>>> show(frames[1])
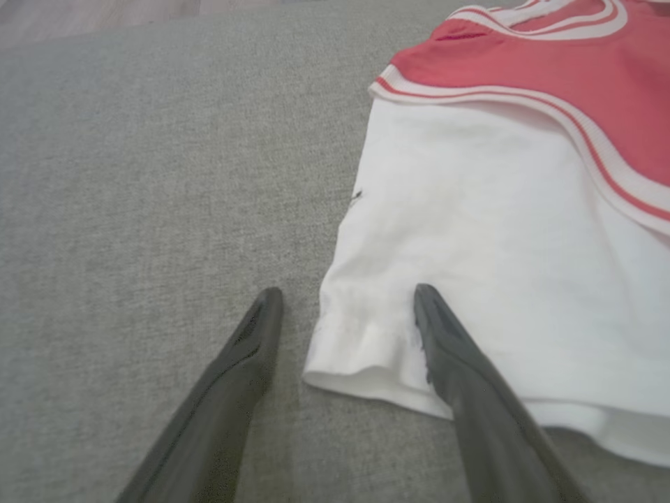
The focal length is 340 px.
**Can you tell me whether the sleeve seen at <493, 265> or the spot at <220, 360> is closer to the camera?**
spot at <220, 360>

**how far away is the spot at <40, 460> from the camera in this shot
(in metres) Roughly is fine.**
0.08

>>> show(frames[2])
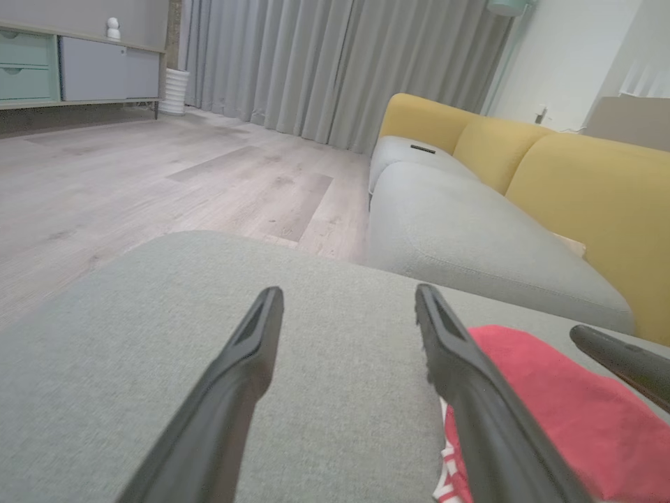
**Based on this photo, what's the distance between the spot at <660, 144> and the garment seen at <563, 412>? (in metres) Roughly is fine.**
1.49

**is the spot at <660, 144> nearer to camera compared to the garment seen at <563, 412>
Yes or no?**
No

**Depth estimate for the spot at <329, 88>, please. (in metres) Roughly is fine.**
3.54

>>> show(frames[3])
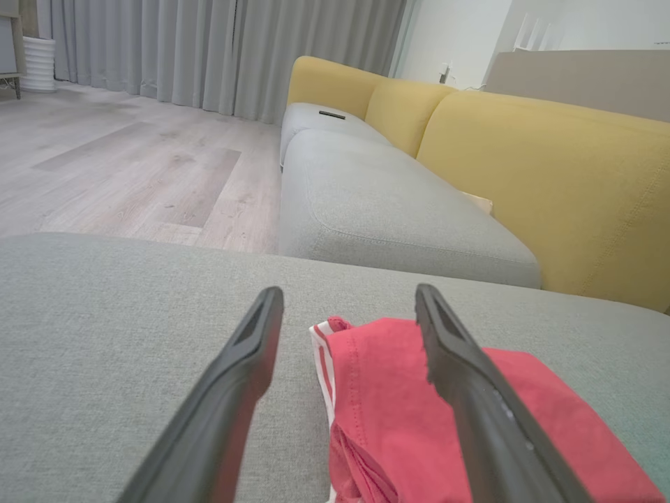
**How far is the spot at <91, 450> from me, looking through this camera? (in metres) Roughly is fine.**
0.18

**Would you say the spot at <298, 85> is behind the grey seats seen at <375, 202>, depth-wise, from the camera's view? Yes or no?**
Yes

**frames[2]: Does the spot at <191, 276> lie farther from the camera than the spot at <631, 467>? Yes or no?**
Yes

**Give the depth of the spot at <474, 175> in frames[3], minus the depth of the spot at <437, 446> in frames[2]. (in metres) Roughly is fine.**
0.92

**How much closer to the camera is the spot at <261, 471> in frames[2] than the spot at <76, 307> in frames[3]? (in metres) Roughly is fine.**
0.07

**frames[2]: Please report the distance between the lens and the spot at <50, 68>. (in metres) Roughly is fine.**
1.72

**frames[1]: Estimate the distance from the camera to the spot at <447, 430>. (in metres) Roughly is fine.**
0.08

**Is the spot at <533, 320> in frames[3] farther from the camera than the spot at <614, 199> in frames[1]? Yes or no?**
Yes

